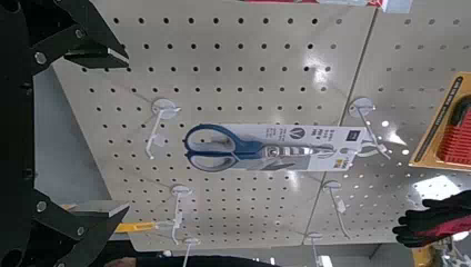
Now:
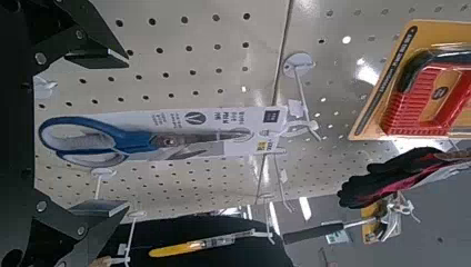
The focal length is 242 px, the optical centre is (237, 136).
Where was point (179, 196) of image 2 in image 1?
[235, 225]
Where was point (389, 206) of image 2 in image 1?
[444, 257]
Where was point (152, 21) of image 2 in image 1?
[262, 69]
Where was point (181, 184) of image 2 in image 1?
[241, 210]
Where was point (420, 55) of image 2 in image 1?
[467, 97]
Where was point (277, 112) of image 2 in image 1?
[358, 132]
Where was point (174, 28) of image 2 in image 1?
[276, 74]
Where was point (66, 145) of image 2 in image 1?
[198, 146]
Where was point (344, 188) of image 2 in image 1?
[402, 222]
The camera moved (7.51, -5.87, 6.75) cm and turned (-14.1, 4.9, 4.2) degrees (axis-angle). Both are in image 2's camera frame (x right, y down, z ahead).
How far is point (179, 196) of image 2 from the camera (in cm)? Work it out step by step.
Same point in image 1: (235, 225)
Lens distortion: small
Corrected for the turn = (235, 225) rotated by (14.1, -4.9, -4.2) degrees = (219, 163)
Disparity in x = 219 - 179 = 40 px
Pixels from centre = 219 - 237 = -18 px
Depth = (focal length × move right - pixels from centre × move ahead) / disparity = (242 × 7.51 - (-18) × 6.75) / 40 = (1817.42 - (-121.5)) / 40 = 1938.92 / 40 = 48.5 cm
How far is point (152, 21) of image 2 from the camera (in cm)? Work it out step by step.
Same point in image 1: (262, 69)
Lens distortion: small
Corrected for the turn = (262, 69) rotated by (14.1, -4.9, -4.2) degrees = (235, -2)
Disparity in x = 235 - 152 = 83 px
Pixels from centre = 235 - 237 = -2 px
Depth = (focal length × move right - pixels from centre × move ahead) / disparity = (242 × 7.51 - (-2) × 6.75) / 83 = (1817.42 - (-13.5)) / 83 = 1830.92 / 83 = 22.1 cm
